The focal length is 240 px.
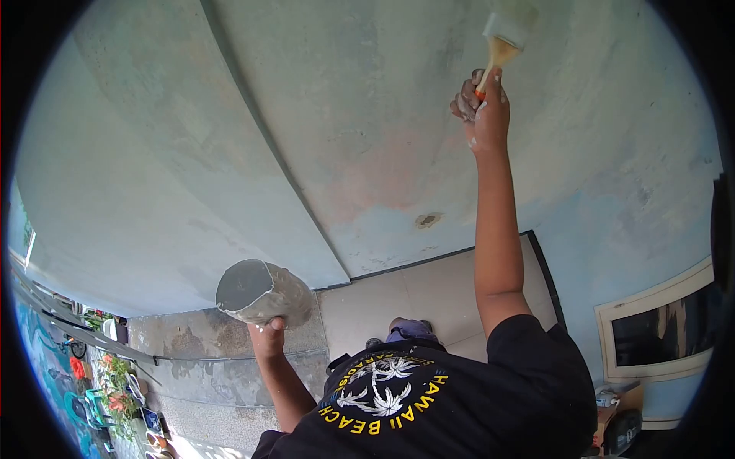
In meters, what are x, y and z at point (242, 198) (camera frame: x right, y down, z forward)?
(-0.315, -0.086, 0.523)

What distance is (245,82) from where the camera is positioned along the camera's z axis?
0.945 ft

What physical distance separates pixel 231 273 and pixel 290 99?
0.303m

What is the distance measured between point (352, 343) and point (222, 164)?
1298 mm

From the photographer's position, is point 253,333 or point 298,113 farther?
point 298,113

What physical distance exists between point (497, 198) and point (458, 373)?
9.68 inches

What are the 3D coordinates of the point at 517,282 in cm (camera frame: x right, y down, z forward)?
(24.2, 8.2, 32.4)

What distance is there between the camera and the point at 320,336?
140.4 centimetres

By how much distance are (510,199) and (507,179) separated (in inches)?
1.30

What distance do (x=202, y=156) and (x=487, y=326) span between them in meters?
0.599

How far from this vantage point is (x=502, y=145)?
27.1 centimetres

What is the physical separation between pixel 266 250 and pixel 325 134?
54.0 centimetres

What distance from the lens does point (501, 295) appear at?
0.327 metres

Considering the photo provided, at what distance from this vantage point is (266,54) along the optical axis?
25.8cm

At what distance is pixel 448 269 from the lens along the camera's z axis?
1.615 m

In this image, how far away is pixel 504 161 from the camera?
283mm

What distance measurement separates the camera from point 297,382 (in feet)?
1.169

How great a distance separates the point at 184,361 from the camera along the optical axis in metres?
1.247

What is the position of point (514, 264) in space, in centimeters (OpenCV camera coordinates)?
(22.8, 5.1, 32.0)
